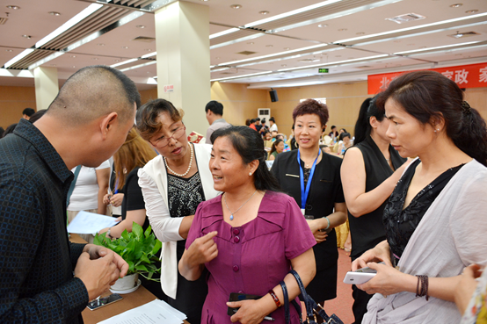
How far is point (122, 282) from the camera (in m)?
1.75
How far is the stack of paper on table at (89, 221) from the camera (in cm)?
252.9
